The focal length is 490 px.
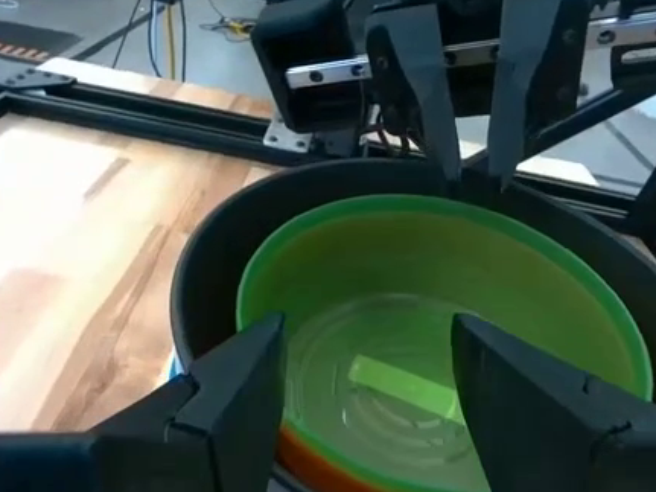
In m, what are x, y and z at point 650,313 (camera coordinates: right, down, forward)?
(0.101, 0.021, 0.154)

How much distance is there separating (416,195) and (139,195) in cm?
33.4

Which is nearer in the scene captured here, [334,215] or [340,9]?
[334,215]

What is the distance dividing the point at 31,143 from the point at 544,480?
54.6 centimetres

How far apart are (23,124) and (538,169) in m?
0.610

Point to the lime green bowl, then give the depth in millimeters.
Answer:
(434,311), 190 millimeters

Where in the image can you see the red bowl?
[355,489]

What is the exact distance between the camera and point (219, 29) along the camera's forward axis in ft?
10.920

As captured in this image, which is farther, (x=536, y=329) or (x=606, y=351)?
(x=536, y=329)

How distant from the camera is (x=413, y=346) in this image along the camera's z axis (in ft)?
0.582

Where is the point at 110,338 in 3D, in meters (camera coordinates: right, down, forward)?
(-0.141, 0.060, 0.317)

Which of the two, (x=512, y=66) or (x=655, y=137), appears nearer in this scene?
(x=512, y=66)

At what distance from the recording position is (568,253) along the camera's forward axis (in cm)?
16.7

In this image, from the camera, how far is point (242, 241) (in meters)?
0.159

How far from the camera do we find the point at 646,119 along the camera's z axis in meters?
3.558

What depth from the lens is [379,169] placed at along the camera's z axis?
7.62 inches

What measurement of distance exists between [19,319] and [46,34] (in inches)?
135.91

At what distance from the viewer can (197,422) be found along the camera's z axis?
0.060 m

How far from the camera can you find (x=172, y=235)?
414 millimetres
